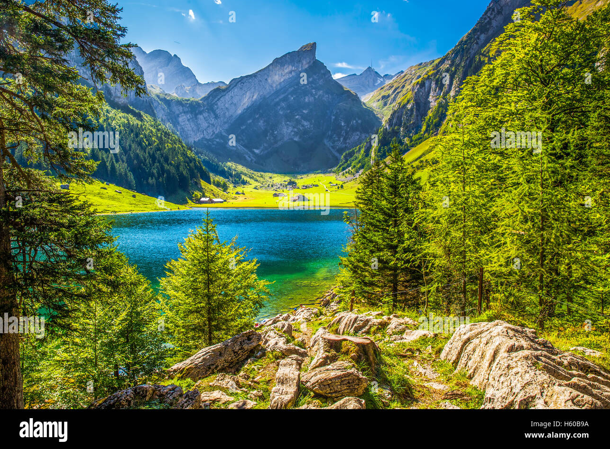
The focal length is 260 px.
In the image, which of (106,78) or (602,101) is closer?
(106,78)

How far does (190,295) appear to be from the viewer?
54.3ft

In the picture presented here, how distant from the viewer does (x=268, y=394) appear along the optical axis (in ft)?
29.8

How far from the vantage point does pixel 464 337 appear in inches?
394

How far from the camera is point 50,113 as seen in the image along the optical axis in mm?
8405

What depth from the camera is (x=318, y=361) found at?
928cm

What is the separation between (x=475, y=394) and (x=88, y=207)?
555 inches

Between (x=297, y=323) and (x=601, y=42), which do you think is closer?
(x=601, y=42)

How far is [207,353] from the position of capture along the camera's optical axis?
1261 cm

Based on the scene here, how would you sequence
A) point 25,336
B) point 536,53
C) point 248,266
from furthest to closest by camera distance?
point 248,266, point 536,53, point 25,336

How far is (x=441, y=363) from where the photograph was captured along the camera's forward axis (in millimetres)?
9924

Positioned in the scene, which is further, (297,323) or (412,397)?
(297,323)

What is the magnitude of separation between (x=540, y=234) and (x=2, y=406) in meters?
20.4

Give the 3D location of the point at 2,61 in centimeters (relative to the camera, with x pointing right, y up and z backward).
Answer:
(-843, 452, -712)

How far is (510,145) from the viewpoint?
41.6ft

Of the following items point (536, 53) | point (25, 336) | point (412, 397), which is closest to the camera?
point (412, 397)

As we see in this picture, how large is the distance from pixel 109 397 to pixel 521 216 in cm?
1697

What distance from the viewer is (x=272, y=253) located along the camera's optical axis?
220 feet

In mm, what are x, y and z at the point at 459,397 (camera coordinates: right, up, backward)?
(4673, -5229, -7769)

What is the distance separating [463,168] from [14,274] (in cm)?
2002

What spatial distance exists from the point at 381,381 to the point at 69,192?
508 inches

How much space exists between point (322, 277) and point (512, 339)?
4122 cm

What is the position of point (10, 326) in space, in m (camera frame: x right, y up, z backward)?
(-8.76, -3.04, -7.60)
